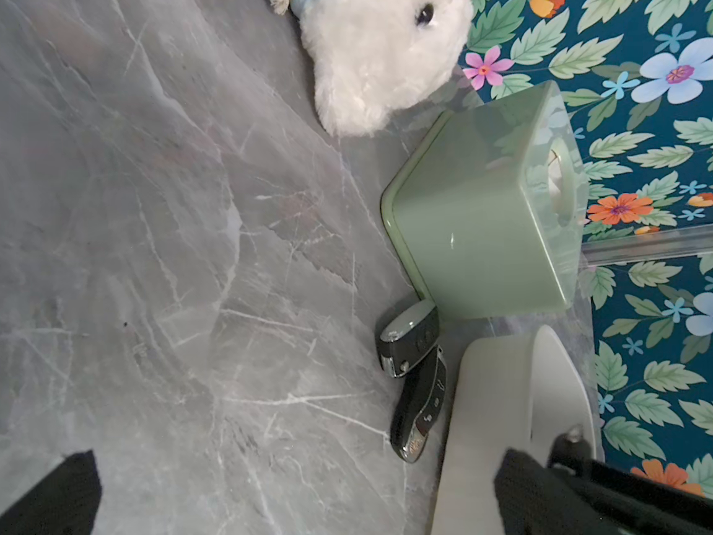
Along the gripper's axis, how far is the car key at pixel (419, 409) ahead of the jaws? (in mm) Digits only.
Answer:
139
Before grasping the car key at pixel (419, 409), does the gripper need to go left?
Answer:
no
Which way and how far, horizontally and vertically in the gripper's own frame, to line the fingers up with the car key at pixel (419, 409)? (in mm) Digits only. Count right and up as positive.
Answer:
(76, -136)
